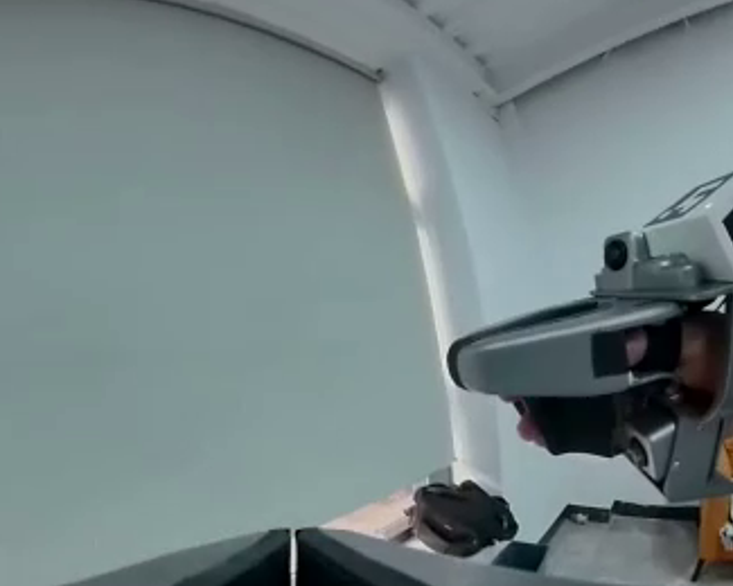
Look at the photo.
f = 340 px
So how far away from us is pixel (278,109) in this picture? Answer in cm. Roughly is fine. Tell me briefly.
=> From the viewpoint of this photo, pixel (278,109) is 123 cm away.
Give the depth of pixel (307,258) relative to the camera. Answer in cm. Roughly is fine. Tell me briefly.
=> The estimated depth of pixel (307,258) from the camera is 114 cm.
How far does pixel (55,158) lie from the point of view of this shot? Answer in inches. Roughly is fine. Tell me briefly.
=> Looking through the camera, pixel (55,158) is about 25 in away.
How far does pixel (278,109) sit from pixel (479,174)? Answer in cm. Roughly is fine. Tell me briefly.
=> The direct distance between pixel (479,174) and pixel (278,109) works out to 109 cm.
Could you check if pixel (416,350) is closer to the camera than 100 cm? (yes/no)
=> no
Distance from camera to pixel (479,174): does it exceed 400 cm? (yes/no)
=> no
